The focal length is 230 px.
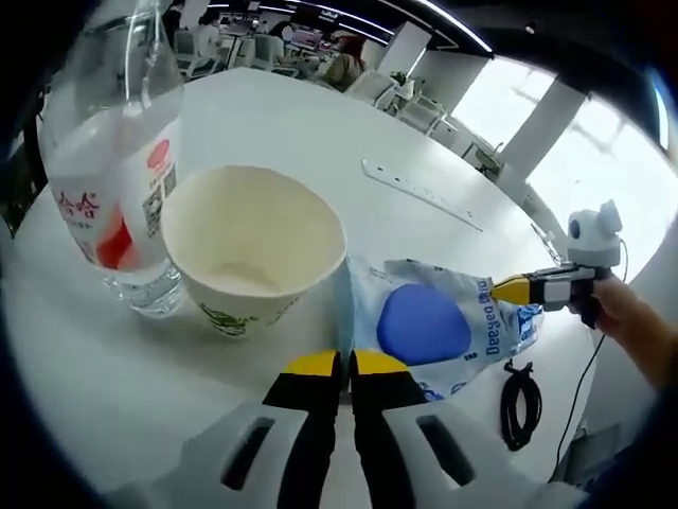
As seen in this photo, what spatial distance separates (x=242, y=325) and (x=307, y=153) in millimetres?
261

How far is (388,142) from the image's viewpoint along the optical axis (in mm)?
474

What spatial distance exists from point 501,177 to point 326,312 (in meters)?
1.453

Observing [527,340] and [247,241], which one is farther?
[527,340]

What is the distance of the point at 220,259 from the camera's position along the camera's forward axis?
0.127 m

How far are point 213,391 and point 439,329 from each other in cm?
17.9

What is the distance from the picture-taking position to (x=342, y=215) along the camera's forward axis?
232mm

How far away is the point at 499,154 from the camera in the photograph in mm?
2269

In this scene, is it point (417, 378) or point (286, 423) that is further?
point (417, 378)

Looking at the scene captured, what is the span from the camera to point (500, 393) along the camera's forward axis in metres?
0.170

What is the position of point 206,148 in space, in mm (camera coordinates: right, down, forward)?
(-166, -123, 208)

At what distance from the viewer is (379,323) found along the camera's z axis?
159 millimetres

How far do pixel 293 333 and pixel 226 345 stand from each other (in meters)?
0.046

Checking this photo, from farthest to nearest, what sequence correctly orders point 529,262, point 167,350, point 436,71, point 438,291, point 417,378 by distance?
point 436,71, point 529,262, point 438,291, point 417,378, point 167,350

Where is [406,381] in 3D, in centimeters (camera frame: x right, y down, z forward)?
(2.4, 5.0, 7.3)

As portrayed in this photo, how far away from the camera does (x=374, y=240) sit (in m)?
0.230

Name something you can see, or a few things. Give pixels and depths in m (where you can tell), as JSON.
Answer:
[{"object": "cream paper cup", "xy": [252, 249], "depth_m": 0.125}, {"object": "clear water bottle", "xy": [111, 180]}]

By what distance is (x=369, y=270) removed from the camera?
7.43 inches
